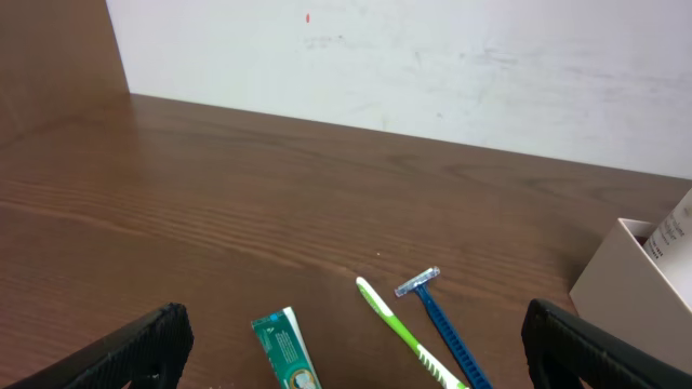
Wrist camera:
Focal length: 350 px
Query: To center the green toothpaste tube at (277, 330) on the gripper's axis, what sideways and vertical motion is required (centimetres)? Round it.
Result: Left: 5 cm, down: 13 cm.
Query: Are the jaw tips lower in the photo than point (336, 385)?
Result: No.
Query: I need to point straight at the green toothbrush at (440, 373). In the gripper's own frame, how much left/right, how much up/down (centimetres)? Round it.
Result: Right: 7 cm, down: 15 cm.
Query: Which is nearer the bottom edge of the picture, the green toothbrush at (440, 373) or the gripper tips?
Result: The green toothbrush at (440, 373).
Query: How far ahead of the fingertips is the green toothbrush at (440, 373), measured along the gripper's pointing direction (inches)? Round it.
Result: Approx. 4 in.
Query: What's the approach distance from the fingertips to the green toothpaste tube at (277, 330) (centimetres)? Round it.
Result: Approx. 12 cm.
